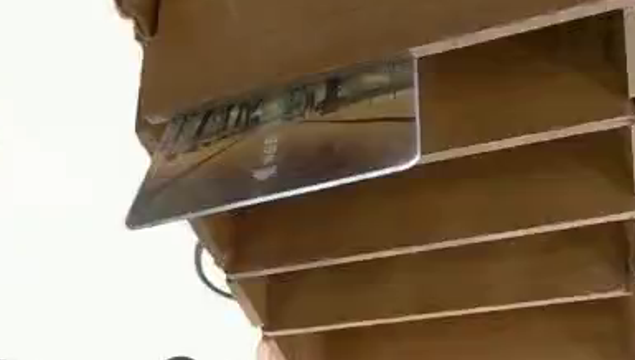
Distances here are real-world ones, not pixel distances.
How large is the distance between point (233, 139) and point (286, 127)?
11mm

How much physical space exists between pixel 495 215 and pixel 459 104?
0.030 m

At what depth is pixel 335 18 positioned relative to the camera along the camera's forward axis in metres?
0.154

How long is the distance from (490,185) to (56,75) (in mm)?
183

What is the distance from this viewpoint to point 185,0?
0.171m

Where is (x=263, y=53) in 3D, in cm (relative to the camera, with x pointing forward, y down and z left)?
(15.6, -2.7, 1.2)

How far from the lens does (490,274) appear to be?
0.199 metres

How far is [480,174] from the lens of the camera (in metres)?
0.183

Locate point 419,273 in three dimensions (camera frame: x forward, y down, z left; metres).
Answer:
(0.205, 0.027, -0.029)

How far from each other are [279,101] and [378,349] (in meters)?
0.127

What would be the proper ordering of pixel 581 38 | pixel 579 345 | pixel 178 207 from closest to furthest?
pixel 178 207, pixel 581 38, pixel 579 345

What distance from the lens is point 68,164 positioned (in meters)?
0.338

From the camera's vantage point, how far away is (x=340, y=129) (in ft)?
0.436

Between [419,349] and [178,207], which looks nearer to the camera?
[178,207]

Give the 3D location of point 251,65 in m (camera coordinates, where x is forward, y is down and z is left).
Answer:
(0.155, -0.024, 0.014)

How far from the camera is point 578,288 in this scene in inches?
7.51

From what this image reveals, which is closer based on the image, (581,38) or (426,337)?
(581,38)

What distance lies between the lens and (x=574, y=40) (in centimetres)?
16.4

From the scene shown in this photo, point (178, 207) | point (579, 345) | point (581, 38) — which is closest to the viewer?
point (178, 207)

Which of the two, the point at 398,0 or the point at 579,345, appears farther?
the point at 579,345

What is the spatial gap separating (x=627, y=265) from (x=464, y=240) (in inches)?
1.91

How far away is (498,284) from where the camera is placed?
197mm
